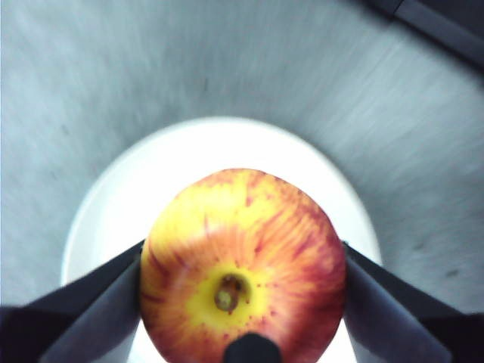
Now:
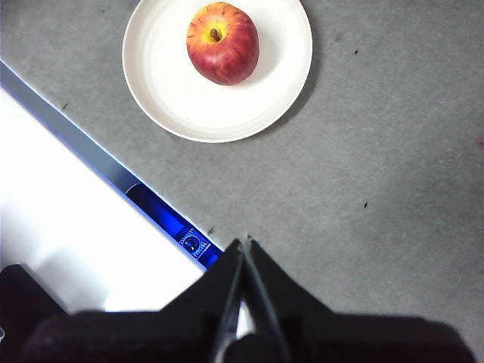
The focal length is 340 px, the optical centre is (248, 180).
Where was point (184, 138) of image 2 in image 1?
out of view
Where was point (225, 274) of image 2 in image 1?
on the gripper
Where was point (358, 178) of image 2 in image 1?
out of view
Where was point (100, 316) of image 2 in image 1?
on the gripper
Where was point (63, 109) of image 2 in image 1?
out of view
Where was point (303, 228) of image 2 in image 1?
out of view
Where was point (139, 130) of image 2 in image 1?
out of view
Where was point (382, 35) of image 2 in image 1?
out of view
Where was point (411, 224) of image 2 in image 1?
out of view
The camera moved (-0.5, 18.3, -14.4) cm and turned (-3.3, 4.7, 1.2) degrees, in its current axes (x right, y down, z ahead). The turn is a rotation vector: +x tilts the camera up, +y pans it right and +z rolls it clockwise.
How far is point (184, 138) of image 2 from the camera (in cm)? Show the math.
Same point in image 1: out of view, so can't triangulate
Depth ≈ 37.4 cm
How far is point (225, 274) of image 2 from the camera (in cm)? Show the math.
Same point in image 1: it moves with the camera, so can't triangulate
Depth ≈ 9.8 cm
